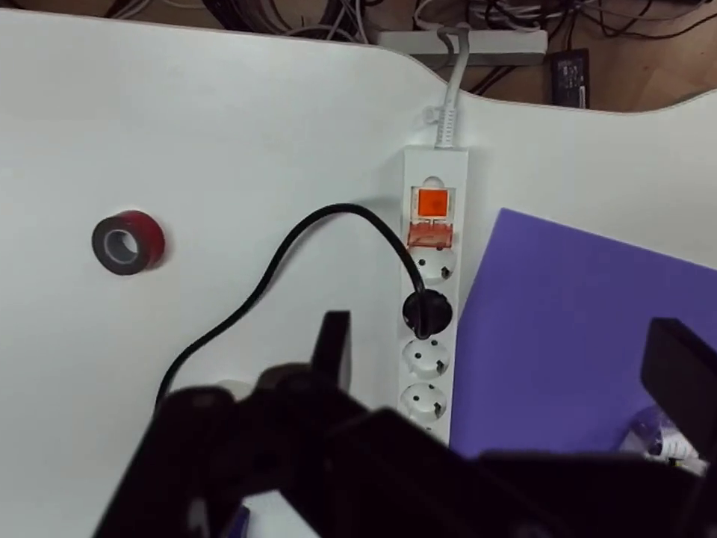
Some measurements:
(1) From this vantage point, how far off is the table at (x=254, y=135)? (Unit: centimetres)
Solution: roughly 45.0cm
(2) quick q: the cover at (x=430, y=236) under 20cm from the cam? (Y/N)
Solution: N
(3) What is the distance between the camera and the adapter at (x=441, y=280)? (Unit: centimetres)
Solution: roughly 42.8cm
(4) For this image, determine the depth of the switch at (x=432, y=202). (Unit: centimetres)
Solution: roughly 40.8cm
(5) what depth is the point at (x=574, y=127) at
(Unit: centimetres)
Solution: roughly 41.0cm
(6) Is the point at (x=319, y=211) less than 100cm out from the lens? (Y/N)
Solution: Y
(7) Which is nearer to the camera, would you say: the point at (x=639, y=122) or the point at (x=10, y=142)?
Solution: the point at (x=639, y=122)
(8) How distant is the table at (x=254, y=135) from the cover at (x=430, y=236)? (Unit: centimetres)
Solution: roughly 16.6cm
